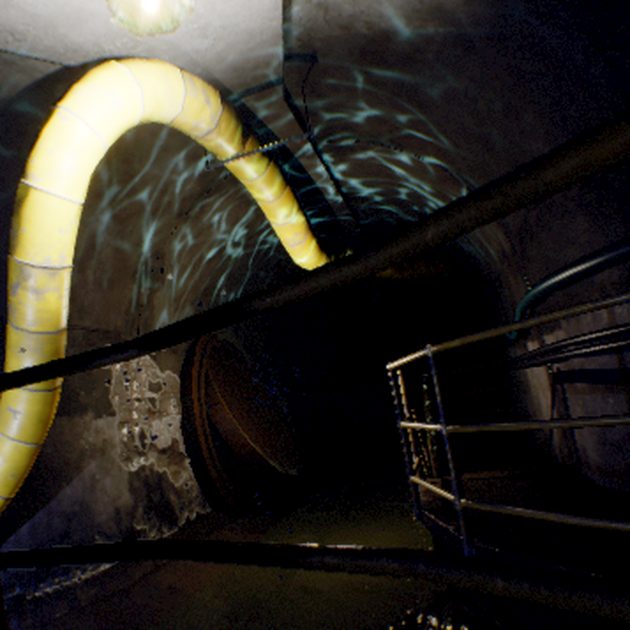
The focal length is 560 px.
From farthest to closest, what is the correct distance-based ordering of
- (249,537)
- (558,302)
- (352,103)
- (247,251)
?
(247,251) → (249,537) → (352,103) → (558,302)

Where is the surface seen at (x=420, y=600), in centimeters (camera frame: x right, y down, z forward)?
(84, 233, 438)

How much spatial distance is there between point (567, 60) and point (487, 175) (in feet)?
5.05

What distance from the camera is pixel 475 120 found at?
484 cm

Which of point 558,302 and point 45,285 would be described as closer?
point 45,285

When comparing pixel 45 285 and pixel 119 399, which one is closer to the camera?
pixel 45 285

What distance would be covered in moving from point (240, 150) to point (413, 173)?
2.36m

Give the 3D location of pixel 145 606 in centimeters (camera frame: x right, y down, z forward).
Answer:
(-169, 290, 509)

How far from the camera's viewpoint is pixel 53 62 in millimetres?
4192

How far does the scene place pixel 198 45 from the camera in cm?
441

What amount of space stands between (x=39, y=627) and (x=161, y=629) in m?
1.08

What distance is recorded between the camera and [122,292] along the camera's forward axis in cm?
645

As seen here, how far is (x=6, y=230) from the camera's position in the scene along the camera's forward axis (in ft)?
16.2

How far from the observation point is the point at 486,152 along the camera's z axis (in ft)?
16.4

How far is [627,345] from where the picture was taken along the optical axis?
391cm

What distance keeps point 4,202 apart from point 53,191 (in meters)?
1.44

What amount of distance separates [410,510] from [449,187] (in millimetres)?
5276

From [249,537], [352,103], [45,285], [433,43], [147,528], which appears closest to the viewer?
[45,285]

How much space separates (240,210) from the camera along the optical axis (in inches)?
306

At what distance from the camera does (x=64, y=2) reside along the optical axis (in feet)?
12.2

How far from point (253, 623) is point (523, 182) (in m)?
5.39

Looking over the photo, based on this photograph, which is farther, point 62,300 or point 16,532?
point 16,532

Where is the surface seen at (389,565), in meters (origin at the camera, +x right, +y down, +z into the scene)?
(0.12, 0.42, 0.90)
